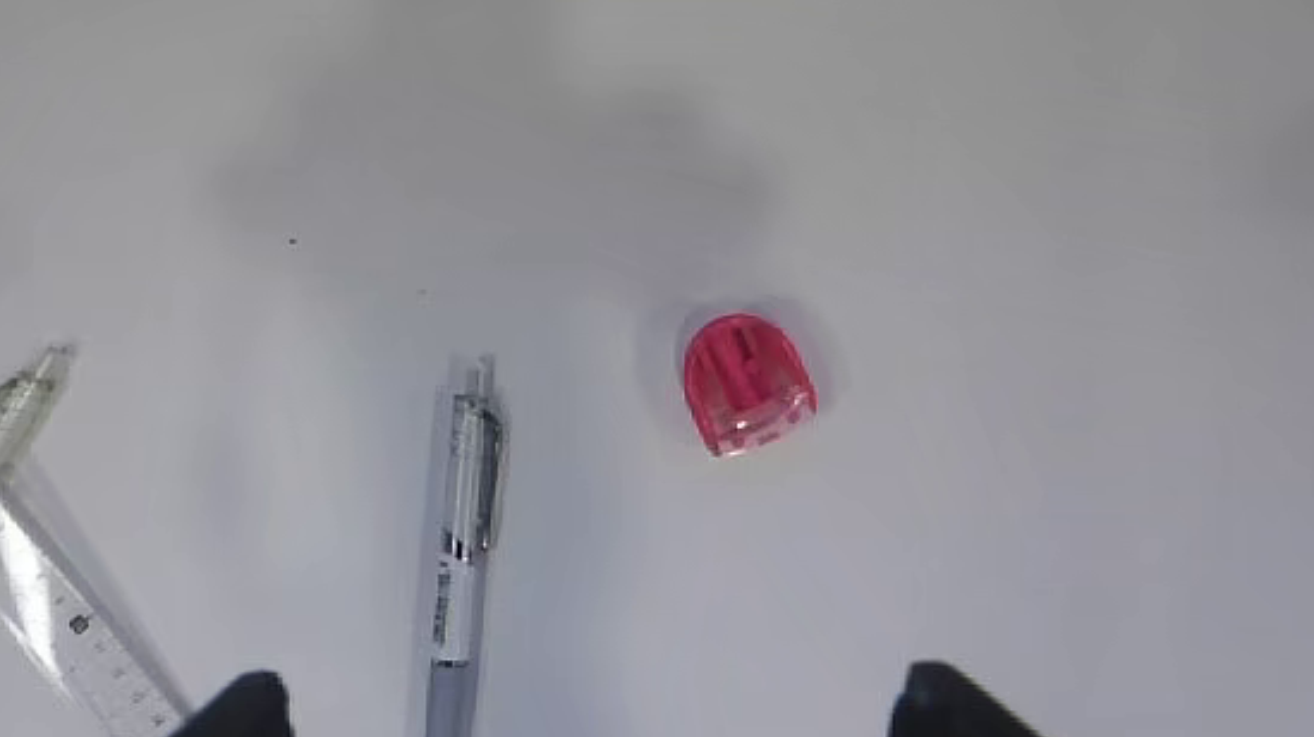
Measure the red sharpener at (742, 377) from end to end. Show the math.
Real span ≈ 4.1 cm
Edges: (716, 319), (771, 441)
Span in the image = sqrt((771 - 716)^2 + (441 - 319)^2) = 134 px
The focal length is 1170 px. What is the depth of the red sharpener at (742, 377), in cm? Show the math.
Distance = focal length * real span / span in the image = 1170 * 4.1 / 134 = 35.8 cm
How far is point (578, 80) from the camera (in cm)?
37.7
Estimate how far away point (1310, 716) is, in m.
0.352
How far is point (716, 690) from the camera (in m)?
0.370
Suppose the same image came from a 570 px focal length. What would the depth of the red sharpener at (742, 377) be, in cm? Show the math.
Distance = focal length * real span / span in the image = 570 * 4.1 / 134 = 17.4 cm
